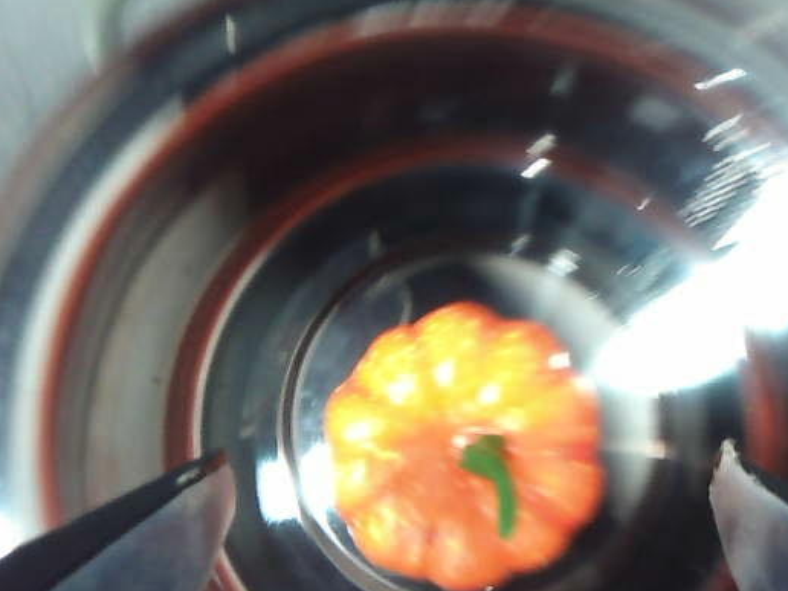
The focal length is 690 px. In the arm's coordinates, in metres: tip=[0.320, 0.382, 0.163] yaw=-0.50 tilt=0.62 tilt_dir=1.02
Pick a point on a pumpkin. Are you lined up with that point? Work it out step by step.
Pumpkin: at (463, 446)
Spot straight below the gripper: (463, 481)
Offset right in the image ≈ 0.001 m
Offset up in the image ≈ 0.009 m
Image right, in the arm's axes = (cos(yaw), sin(yaw)) = (cos(-0.50), sin(-0.50)) = (0.878, -0.479)
Image up, in the arm's axes = (-sin(yaw), cos(yaw)) = (0.479, 0.878)
Move = offset right × image right + offset up × image up = 0.001 × (0.878, -0.479) + 0.009 × (0.479, 0.878) = (0.005, 0.007) m
New position = tip + move = (0.320, 0.382) + (0.005, 0.007) = (0.325, 0.389) m
Length of the move = √(0.005² + 0.007²) = 0.009 m
Lined up (within 0.02 m)? 0.009 < 0.02, so yes
